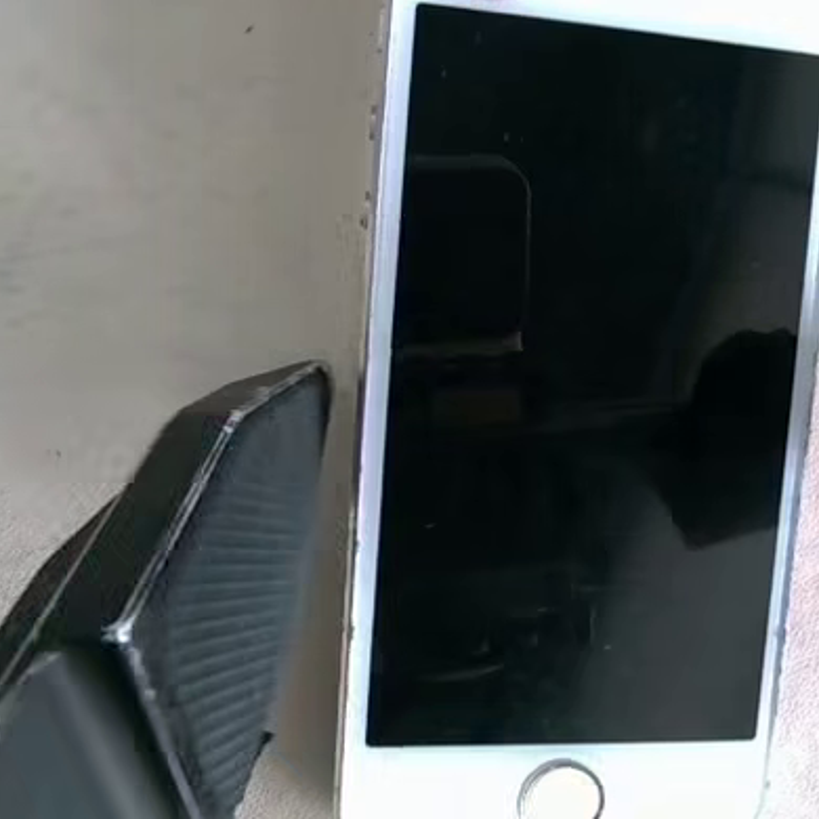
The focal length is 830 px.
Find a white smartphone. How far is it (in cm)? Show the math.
Position in the image: (618, 61)
Opposite edges: (369, 338), (810, 380)
Span in pixels = sqrt((810 - 369)^2 + (380 - 338)^2) = 443 px
True span: about 5.4 cm
Depth = focal length * true span / span in pixels = 830 * 5.4 / 443 = 10.1 cm
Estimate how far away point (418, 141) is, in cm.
9.4
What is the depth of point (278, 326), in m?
0.10
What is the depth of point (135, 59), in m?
0.10
